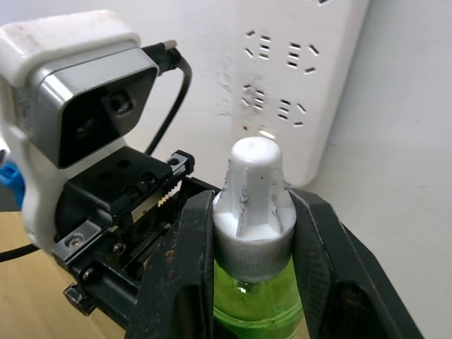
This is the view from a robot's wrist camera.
If the camera's axes are x forward, y left, z up, what are the coordinates of the bottle relative to the camera, in centimetres? 9.4, -1.0, -4.4
